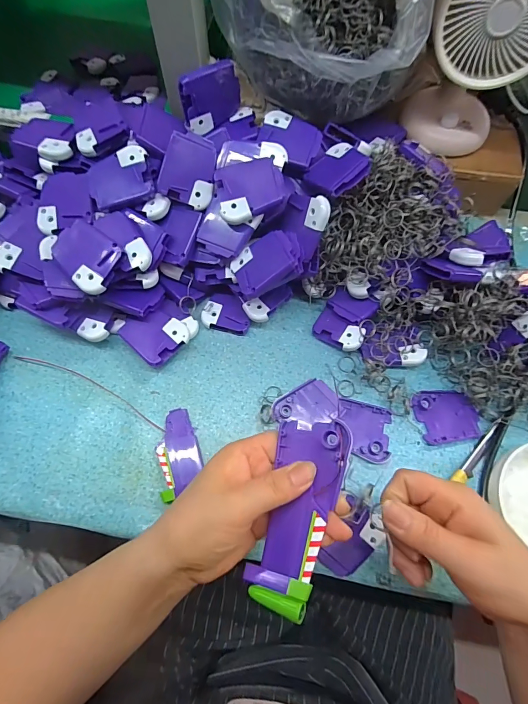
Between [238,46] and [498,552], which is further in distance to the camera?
[238,46]

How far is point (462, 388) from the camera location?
358 mm

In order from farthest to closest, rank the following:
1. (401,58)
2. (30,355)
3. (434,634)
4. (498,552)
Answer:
(434,634) → (30,355) → (401,58) → (498,552)

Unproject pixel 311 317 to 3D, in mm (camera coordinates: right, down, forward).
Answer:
(52, -38, 401)

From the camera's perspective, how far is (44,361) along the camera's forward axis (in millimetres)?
375

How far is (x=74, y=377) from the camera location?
0.368m

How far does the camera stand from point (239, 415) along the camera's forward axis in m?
0.360

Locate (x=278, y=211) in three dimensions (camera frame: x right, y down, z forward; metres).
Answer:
(0.015, -0.140, 0.362)

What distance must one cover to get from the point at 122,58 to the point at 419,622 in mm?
858

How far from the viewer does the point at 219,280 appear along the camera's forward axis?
374 millimetres

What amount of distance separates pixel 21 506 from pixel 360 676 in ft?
1.168

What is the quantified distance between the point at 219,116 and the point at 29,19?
1.719ft

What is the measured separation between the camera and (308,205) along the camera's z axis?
13.23 inches

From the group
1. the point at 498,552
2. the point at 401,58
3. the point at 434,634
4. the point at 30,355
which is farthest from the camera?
the point at 434,634

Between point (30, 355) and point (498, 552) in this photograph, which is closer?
point (498, 552)

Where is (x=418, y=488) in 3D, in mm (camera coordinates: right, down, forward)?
(107, 94, 252)

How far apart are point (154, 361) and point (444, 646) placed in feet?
1.522

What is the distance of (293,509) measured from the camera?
24.7 cm

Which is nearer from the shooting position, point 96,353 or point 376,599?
point 96,353

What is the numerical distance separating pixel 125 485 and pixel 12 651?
0.408 feet

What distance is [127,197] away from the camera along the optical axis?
0.350 meters

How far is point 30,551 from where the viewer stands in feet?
2.222

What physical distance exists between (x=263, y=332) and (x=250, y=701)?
1.019 feet
